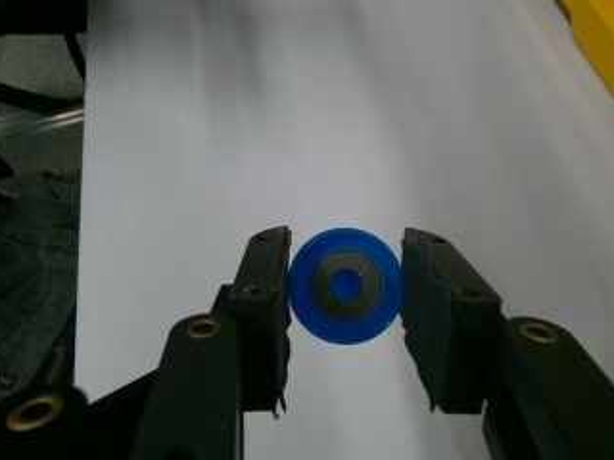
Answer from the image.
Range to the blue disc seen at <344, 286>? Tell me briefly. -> Looks like 3.5 inches.
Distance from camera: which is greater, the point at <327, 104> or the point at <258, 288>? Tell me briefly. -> The point at <327, 104> is deeper.
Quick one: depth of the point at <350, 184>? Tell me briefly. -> Depth: 8.6 inches.
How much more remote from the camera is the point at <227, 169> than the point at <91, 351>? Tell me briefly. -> 1.3 inches more distance.
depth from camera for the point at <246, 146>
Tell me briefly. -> Its depth is about 9.5 inches.
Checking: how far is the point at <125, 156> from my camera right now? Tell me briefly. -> Looks like 9.9 inches.
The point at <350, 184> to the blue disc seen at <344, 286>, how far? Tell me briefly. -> About 5.4 inches, straight-line.
